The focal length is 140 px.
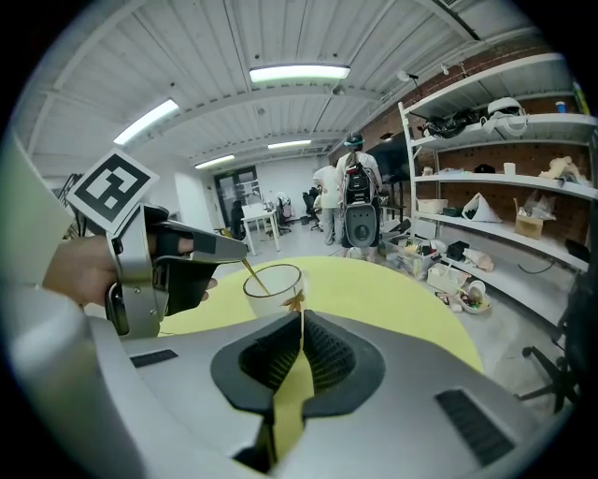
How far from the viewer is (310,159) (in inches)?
217.20

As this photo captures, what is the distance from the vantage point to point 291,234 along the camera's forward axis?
447.0 centimetres

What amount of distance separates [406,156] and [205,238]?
2.72 m

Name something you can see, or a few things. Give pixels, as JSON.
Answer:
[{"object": "thin golden spoon", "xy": [254, 277]}]

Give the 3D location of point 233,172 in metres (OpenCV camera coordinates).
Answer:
(-2.869, -2.859, 5.302)

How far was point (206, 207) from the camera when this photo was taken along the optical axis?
5.04 meters

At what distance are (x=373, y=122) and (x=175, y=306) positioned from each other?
14.642ft

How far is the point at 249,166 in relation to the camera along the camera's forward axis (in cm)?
531.5

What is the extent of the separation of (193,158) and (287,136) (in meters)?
3.34

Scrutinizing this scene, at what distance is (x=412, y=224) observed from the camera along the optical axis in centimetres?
162.0

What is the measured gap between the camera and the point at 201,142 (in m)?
3.11

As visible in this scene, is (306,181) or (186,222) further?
(306,181)

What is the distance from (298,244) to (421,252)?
99.55 inches

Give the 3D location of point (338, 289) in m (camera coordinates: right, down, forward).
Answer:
(0.087, 0.114, 0.313)

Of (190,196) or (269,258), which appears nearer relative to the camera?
(269,258)

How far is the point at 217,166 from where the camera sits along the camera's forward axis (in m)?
5.04

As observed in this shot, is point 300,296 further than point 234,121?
No

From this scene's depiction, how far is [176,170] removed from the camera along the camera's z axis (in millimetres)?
3227
